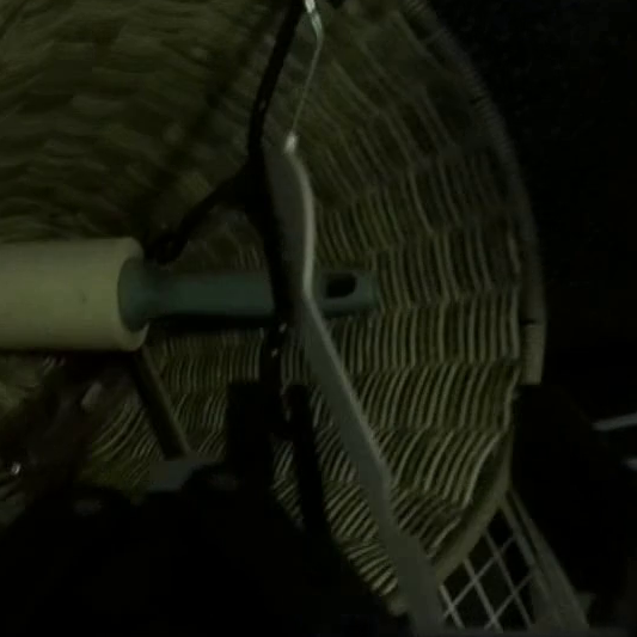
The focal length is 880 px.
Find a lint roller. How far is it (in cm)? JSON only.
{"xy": [74, 293], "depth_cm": 46.1}
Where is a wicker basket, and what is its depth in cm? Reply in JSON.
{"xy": [100, 30], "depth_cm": 38.2}
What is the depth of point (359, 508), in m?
0.388
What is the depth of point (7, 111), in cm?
41.8
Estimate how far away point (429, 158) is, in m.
0.420
